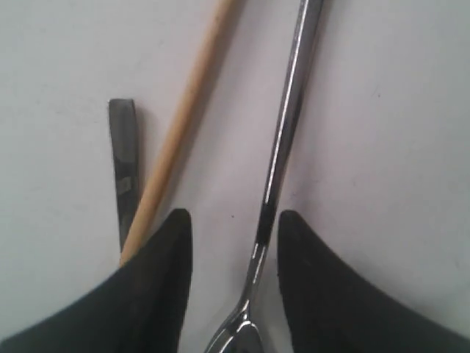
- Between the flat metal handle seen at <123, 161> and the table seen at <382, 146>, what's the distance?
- The distance is about 3.9 inches.
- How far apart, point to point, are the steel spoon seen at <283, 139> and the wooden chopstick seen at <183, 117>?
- Estimated: 1.6 inches.
